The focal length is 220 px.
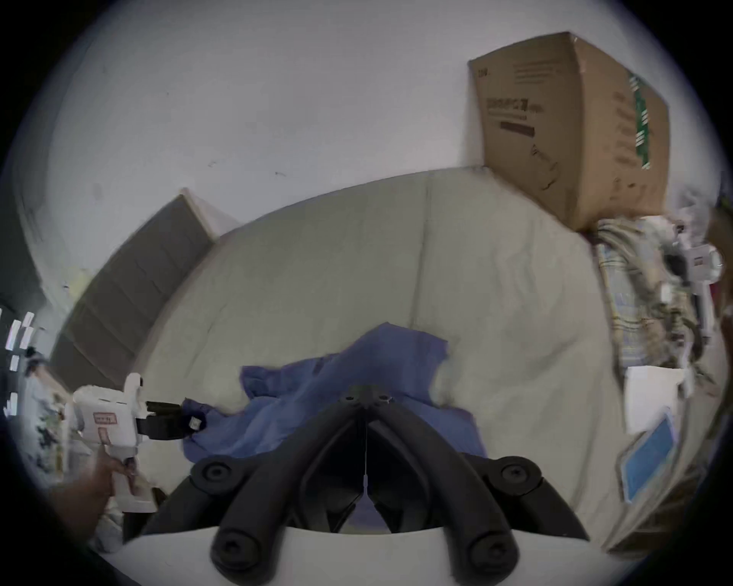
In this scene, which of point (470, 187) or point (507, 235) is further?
point (470, 187)

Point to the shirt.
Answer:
[336, 380]

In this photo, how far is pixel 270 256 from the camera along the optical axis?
612 millimetres

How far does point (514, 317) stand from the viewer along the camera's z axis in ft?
0.878

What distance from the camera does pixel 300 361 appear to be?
0.318 meters

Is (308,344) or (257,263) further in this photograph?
(257,263)

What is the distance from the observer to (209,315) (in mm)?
495

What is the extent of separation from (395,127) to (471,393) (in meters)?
0.929

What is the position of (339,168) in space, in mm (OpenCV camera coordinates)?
(-119, -550, 843)

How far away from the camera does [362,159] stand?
814mm

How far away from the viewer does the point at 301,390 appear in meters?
0.276

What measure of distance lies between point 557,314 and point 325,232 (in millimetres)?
585

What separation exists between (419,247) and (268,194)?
87.1cm

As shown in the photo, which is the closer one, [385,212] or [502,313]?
[502,313]

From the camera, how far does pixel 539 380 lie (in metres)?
0.197

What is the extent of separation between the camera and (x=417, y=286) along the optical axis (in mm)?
363

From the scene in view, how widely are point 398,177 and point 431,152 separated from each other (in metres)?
0.189

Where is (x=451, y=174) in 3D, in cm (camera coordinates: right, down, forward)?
(33.0, -46.5, 72.7)
